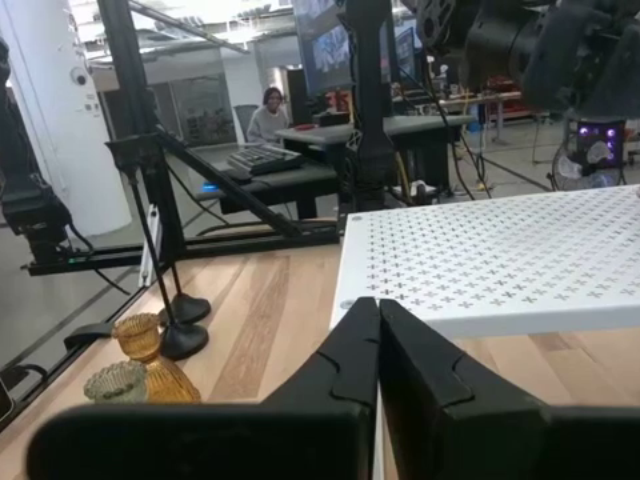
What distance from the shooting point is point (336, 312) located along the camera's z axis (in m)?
0.238

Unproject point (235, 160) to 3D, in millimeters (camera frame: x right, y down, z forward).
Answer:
(-252, -237, 1307)

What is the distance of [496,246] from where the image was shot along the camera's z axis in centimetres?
29.8

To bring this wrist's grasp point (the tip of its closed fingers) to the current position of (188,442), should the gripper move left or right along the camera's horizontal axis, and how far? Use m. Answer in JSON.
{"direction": "left", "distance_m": 0.026}

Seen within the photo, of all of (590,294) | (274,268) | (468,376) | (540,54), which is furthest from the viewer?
(274,268)

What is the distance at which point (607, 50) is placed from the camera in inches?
10.44

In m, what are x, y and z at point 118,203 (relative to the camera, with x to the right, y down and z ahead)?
(-1.907, -0.347, 4.158)

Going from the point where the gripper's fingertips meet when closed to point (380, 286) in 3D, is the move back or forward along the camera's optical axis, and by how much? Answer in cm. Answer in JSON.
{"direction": "forward", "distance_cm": 15.4}

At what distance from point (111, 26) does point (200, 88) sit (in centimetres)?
394.2

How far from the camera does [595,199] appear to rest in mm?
363

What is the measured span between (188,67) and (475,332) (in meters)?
4.679

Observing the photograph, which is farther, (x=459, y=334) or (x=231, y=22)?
(x=231, y=22)

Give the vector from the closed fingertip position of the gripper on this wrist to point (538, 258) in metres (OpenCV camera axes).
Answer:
(0.124, -0.008, 0.160)

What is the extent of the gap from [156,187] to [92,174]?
363.8cm

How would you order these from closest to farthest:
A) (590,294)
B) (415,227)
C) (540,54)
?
(590,294)
(540,54)
(415,227)

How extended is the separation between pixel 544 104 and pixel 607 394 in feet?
0.784

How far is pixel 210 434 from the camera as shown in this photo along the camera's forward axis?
0.114ft

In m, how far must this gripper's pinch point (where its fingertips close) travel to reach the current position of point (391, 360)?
0.027

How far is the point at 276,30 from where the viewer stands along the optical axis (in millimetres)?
4169

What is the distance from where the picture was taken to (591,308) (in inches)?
8.11

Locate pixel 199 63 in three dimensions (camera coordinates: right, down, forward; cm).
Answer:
(-118.6, -174.4, 431.3)

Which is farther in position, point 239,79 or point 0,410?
point 239,79

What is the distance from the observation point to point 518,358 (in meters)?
0.397

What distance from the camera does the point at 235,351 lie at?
0.482 m

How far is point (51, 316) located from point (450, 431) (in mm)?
3318

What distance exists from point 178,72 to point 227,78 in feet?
1.599

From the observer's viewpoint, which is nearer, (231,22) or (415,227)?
(415,227)
